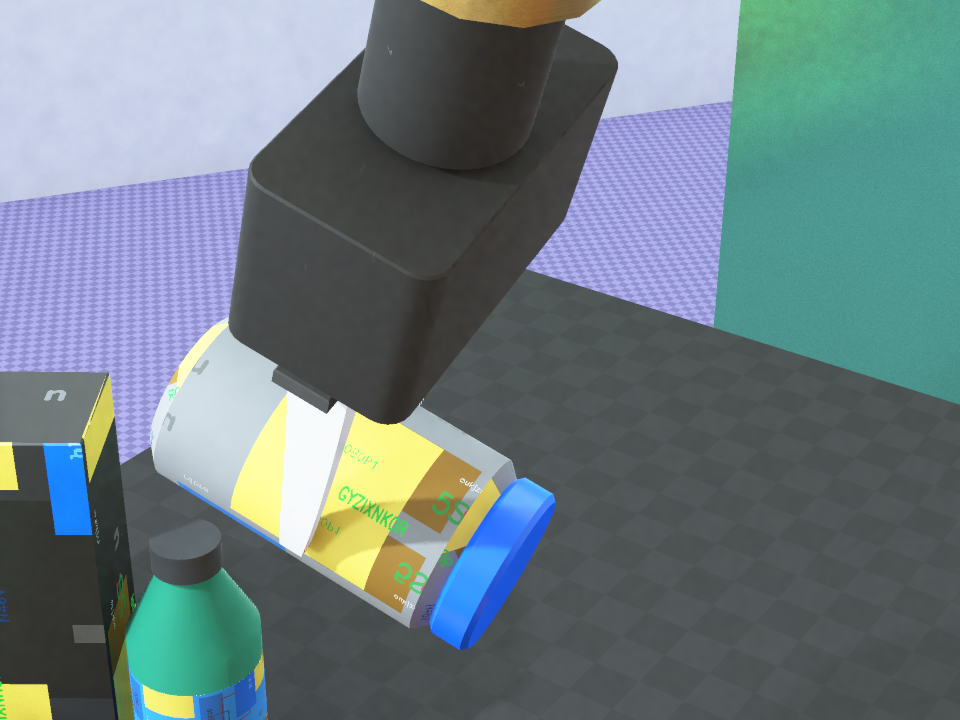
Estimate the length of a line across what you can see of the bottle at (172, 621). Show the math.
Real size ≈ 5.6 cm
Edge pixels: (126, 625), (259, 616)
Size in pixels = √((259 - 126)² + (625 - 616)²) = 133 px
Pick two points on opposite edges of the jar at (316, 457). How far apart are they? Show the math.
Real size ≈ 13.3 cm
Edge pixels: (175, 373), (517, 578)
Size in pixels = √((517 - 175)² + (578 - 373)²) = 399 px
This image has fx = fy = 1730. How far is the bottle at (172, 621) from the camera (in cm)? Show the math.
Distance from the camera = focal length · real size / size in pixels = 1730 · 5.6 / 133 = 72.8 cm
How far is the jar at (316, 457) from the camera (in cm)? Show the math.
Distance from the camera = focal length · real size / size in pixels = 1730 · 13.3 / 399 = 57.7 cm
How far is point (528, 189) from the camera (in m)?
0.455
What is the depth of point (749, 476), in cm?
104.3
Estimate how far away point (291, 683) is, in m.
0.873
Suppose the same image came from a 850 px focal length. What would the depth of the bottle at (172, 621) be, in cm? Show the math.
Distance from the camera = focal length · real size / size in pixels = 850 · 5.6 / 133 = 35.8 cm
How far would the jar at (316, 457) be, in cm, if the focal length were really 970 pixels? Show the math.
Distance from the camera = focal length · real size / size in pixels = 970 · 13.3 / 399 = 32.3 cm
